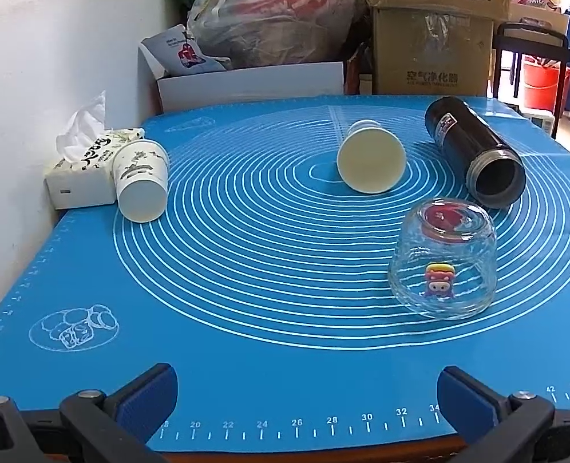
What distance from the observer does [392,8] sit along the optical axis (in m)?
0.673

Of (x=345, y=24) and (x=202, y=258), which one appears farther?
(x=345, y=24)

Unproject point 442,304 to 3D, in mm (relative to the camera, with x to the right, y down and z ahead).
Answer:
(104, 48, 266)

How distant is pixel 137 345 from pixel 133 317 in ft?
0.100

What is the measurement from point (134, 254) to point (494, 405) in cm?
34.5

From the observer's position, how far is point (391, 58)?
2.611 feet

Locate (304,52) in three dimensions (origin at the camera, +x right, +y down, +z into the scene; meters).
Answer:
(0.034, -0.345, 0.773)

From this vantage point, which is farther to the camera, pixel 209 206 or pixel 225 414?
pixel 209 206

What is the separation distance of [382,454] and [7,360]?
28.2 centimetres

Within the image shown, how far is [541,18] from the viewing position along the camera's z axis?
2.415ft

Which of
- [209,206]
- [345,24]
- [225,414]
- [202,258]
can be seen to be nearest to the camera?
[225,414]

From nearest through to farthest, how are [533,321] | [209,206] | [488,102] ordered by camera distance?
1. [533,321]
2. [209,206]
3. [488,102]

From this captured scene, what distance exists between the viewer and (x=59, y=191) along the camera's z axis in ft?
1.518

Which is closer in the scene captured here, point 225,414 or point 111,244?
point 225,414

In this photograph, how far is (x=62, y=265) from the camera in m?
0.378

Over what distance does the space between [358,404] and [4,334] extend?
29.0 centimetres

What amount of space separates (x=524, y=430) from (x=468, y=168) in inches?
13.88

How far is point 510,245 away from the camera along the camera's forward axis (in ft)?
1.120

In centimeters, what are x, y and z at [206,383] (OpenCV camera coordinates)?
(-5.0, 9.3, 24.9)

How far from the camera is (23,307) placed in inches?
12.85

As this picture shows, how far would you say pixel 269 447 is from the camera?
207 mm

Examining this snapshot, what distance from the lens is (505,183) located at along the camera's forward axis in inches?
14.70

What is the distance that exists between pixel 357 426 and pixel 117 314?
201 mm
